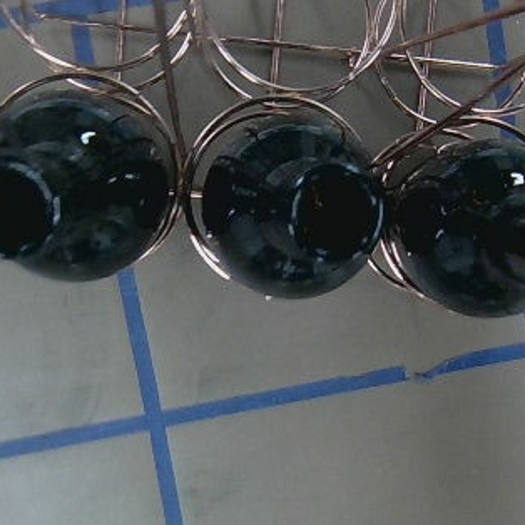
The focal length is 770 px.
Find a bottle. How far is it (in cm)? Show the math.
Location: (492, 234)
Edge pixels: (521, 142), (521, 311)
Apparent size = 311 − 142 = 169 px
Physical size ≈ 6.4 cm
Distance = focal length × physical size / apparent size = 770 × 6.4 / 169 = 29.2 cm
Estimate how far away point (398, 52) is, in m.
0.443
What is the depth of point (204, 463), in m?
0.463
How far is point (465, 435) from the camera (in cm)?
47.8
